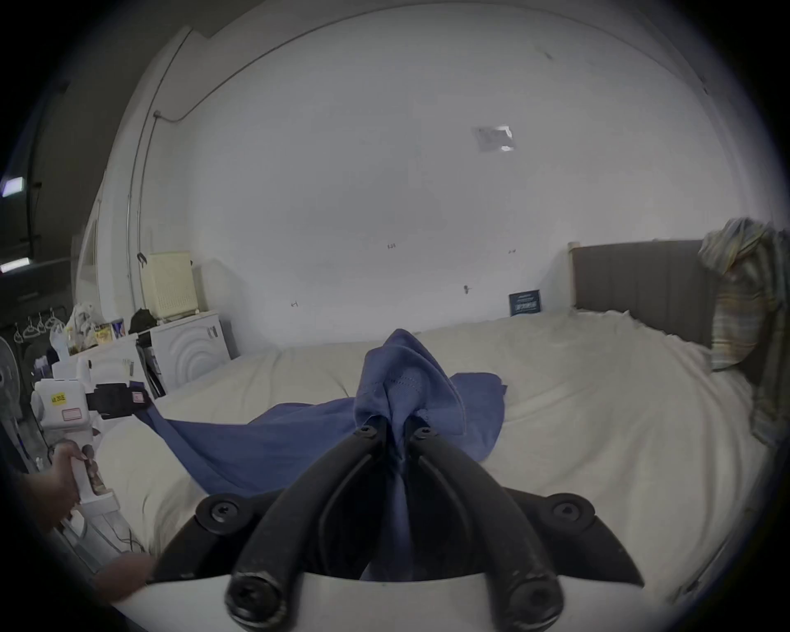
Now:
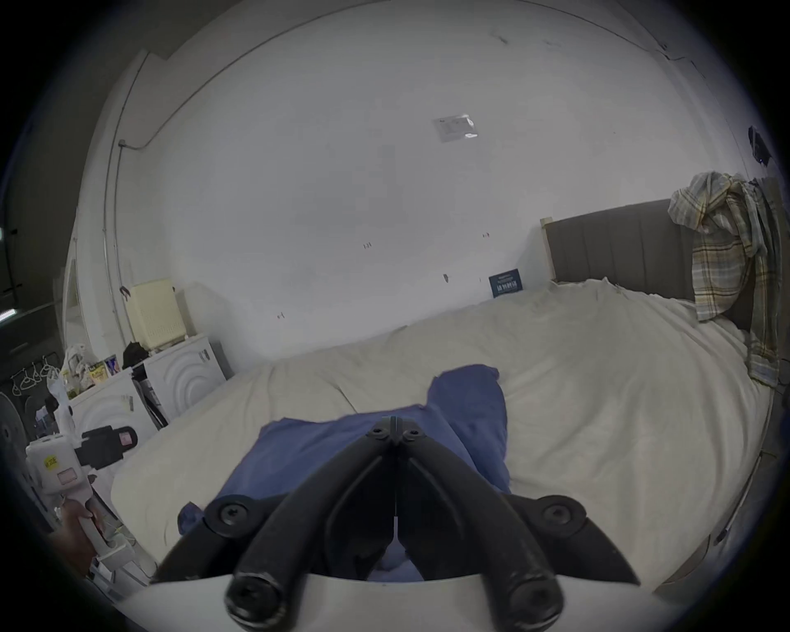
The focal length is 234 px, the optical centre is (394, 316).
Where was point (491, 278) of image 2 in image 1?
[511, 296]
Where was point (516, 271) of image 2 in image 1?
[537, 292]
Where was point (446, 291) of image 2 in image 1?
[464, 303]
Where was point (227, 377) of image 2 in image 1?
[232, 357]
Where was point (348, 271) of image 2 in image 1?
[368, 269]
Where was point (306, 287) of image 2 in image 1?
[324, 279]
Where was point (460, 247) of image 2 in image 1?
[484, 261]
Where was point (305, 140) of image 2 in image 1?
[341, 133]
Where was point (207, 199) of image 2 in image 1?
[237, 178]
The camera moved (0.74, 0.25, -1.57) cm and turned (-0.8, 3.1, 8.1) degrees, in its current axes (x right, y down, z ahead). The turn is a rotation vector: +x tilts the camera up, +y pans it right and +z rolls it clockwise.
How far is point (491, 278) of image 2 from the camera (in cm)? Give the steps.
Match in image 1: (511, 296)
Lens distortion: too large to triangulate
Depth ~ 116.4 cm
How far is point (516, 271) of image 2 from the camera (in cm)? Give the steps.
Match in image 1: (537, 292)
Lens distortion: too large to triangulate
Depth ~ 114.2 cm
